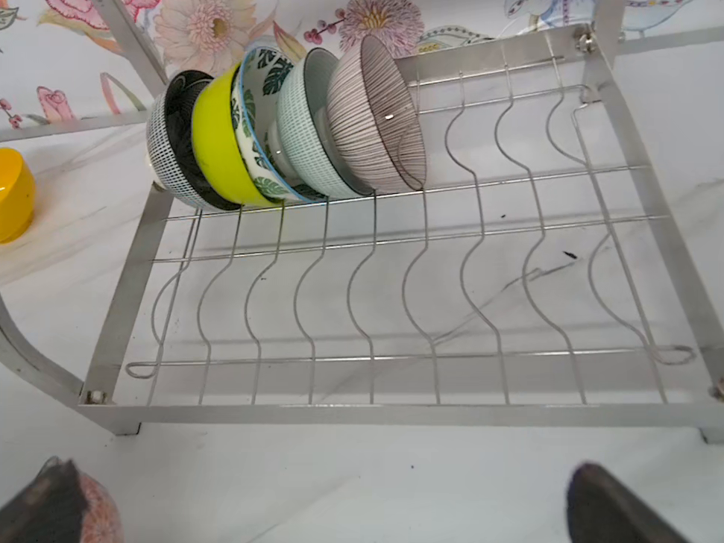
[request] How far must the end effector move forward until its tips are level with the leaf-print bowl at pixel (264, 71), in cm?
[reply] 34.6 cm forward.
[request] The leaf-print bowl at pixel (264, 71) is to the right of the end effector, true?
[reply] no
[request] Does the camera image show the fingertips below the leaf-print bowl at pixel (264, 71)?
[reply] Yes.
